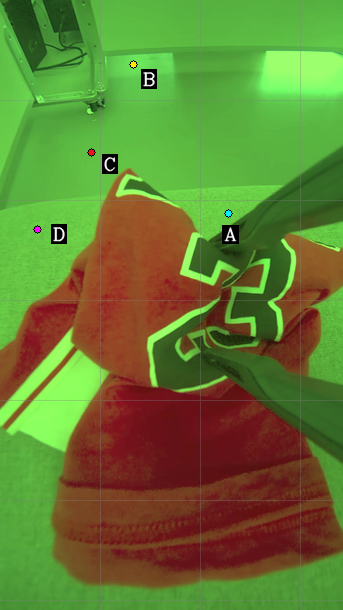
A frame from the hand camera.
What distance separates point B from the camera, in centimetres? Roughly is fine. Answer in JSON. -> {"answer_cm": 87}
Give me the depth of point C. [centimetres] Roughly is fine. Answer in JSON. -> {"answer_cm": 71}
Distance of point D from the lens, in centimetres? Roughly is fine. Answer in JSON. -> {"answer_cm": 23}
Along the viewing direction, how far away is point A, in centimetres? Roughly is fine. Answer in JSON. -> {"answer_cm": 20}
